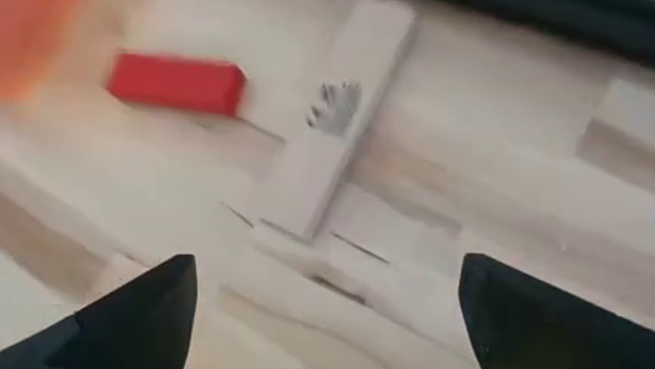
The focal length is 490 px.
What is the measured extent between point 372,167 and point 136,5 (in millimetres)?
186

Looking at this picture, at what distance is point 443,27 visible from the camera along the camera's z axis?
250 mm

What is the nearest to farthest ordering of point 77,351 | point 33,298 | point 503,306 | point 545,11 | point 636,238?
point 77,351 → point 503,306 → point 636,238 → point 545,11 → point 33,298

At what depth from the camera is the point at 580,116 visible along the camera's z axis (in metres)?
0.225

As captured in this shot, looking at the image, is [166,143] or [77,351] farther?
[166,143]

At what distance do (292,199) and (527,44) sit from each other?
0.435 feet

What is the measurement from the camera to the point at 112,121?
0.278 meters

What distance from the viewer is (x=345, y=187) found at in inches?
9.36

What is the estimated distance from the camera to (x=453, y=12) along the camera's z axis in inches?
9.88

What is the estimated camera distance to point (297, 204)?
0.238 m

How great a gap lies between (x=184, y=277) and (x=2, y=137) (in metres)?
0.273

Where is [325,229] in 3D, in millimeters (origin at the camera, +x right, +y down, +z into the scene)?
(-1, 22, 234)

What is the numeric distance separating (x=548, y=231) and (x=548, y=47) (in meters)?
0.087

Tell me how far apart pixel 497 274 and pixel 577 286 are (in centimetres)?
13.2

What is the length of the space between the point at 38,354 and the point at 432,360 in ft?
0.582

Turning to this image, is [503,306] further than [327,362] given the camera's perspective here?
No

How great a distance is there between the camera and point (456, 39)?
9.73 inches

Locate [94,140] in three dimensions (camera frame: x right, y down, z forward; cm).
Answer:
(-13.7, -2.6, 27.7)

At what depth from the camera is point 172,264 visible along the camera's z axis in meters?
0.097

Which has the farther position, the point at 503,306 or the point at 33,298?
the point at 33,298

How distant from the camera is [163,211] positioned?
0.254 metres

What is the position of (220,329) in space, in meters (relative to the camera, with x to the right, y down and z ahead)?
(-0.052, 0.069, 0.230)

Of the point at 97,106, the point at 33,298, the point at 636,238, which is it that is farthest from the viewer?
the point at 97,106
